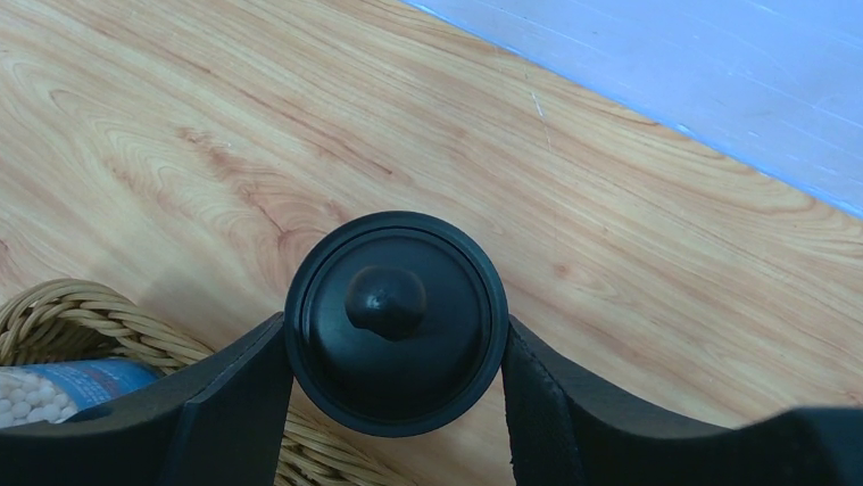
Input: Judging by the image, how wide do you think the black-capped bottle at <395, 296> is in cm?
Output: 6.1
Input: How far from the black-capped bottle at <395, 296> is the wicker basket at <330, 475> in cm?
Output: 10.7
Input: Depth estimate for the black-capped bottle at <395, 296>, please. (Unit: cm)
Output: 9.9
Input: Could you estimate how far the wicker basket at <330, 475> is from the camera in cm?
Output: 17.6
